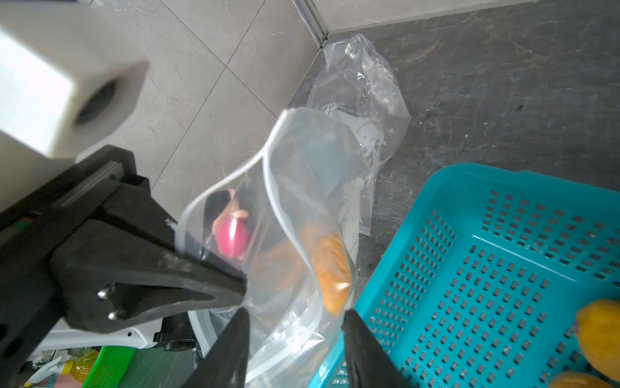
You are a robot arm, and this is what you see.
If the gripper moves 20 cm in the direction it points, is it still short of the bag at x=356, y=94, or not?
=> yes
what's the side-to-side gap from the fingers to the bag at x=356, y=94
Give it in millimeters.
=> right: 112 mm
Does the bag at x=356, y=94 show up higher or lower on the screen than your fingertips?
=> higher
